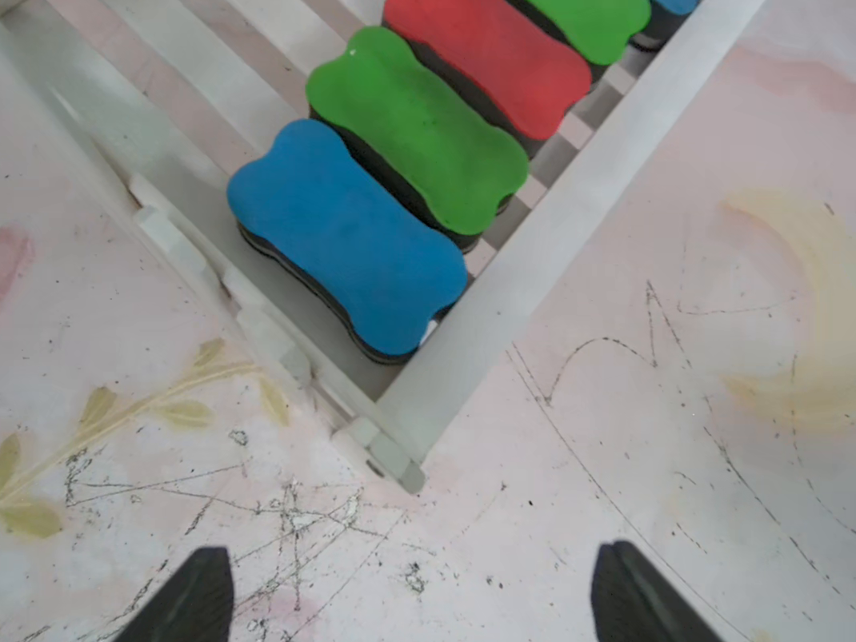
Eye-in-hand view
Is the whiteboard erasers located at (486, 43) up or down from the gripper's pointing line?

Go up.

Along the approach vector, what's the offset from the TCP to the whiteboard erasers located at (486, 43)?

12.9 cm from the fingertips.

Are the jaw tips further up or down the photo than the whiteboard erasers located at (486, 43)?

The jaw tips are further down in the photo.

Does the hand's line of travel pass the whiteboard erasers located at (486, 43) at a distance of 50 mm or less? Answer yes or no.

no

